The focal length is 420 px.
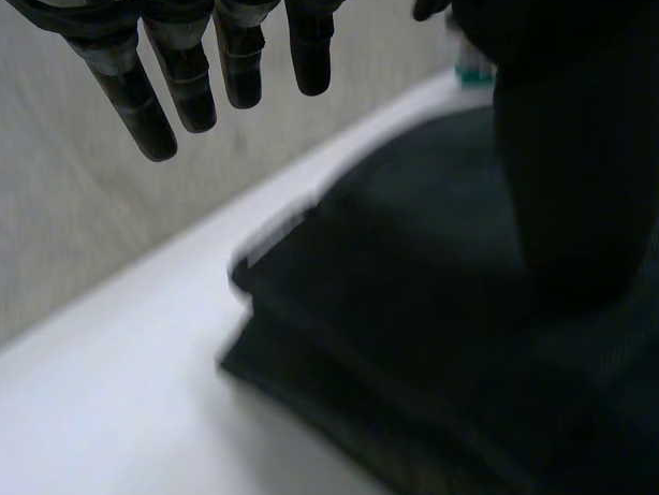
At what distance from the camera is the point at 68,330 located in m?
0.443

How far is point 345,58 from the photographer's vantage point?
73.7 centimetres

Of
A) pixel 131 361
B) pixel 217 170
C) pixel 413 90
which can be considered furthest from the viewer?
pixel 413 90

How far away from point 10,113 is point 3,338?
0.268 meters

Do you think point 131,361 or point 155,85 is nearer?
point 131,361

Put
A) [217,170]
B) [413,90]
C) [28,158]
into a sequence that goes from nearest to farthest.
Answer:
[28,158], [217,170], [413,90]

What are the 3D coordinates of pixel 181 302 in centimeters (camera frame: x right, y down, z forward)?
(-12.9, 4.8, 36.5)

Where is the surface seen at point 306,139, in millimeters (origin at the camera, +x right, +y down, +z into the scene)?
(-39, -182, 711)

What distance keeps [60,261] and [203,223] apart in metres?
0.185

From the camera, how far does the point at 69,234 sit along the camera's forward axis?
1.737 ft

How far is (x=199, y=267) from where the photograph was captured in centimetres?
42.9

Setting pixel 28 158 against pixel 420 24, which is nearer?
pixel 28 158

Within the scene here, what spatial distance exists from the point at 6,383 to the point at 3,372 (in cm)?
4.8

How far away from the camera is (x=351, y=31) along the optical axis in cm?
73.8

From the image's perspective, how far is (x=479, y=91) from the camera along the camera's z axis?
0.568 metres

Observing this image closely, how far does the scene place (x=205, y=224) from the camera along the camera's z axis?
593 millimetres

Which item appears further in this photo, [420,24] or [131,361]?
[420,24]

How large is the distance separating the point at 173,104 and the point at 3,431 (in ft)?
1.425

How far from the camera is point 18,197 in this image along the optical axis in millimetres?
495

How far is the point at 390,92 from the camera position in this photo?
803 mm

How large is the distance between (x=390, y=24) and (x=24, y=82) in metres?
0.597

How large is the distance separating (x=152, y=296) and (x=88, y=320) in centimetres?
9.2

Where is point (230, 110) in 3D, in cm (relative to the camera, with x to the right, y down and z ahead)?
(-14.8, -20.5, 62.9)
